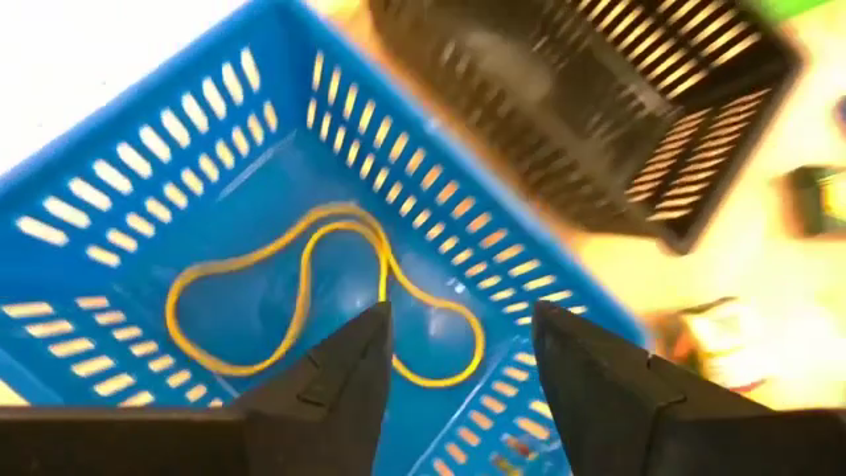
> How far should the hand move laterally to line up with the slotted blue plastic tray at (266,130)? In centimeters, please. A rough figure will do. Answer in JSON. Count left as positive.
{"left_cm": 7}
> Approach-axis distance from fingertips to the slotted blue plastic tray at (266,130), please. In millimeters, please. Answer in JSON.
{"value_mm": 63}
